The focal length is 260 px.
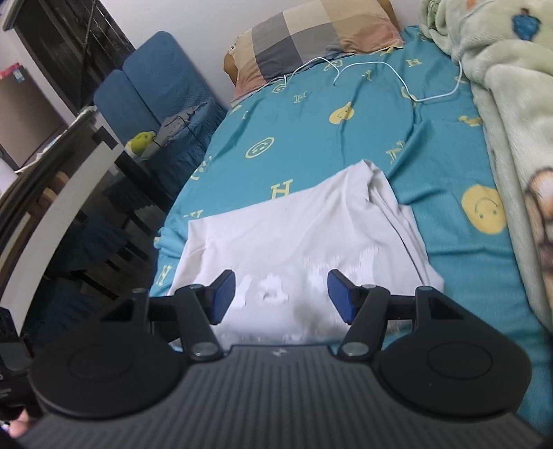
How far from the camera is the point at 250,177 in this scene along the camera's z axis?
51.5 centimetres

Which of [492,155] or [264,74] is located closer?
[492,155]

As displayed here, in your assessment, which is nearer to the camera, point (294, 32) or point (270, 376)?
point (270, 376)

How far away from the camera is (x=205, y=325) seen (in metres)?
0.068

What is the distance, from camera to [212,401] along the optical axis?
0.127 ft

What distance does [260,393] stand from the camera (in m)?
0.042

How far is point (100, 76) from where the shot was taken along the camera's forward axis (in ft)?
4.252

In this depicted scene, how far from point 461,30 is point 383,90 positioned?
25.3 centimetres

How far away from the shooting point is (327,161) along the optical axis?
1.405ft

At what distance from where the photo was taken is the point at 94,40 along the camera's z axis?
3.571 ft

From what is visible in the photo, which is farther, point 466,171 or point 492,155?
point 466,171

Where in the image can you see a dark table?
(86, 193)

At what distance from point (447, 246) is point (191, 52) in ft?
4.794

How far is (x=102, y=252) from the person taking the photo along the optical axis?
3.546 feet

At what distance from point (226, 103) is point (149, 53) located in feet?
1.856

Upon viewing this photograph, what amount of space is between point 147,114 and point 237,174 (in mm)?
1139

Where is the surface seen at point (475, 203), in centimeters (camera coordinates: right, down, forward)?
(24.9, -1.4, 26.1)

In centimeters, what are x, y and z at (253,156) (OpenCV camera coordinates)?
(-6.1, -13.1, 57.0)
